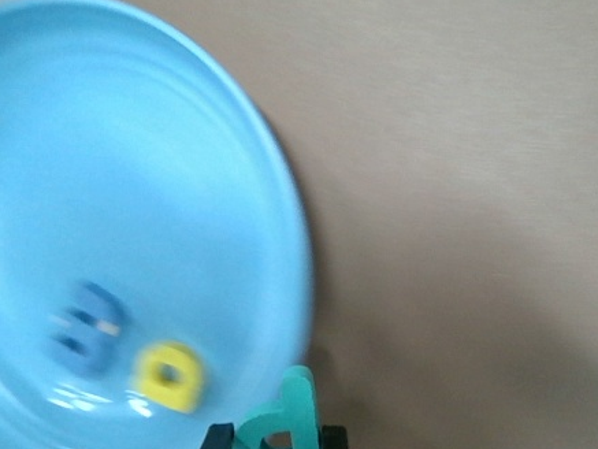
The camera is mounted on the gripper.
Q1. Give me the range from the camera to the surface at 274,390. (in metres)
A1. The surface at 274,390 sits about 0.181 metres away.

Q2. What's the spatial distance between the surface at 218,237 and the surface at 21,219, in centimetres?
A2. It's about 9.1 centimetres.

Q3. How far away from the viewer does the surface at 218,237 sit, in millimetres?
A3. That's 201 millimetres.

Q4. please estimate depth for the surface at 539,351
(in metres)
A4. 0.178 metres from the camera.

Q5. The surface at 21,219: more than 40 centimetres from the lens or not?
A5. No.

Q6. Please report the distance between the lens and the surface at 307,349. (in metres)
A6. Estimated at 0.200 metres.

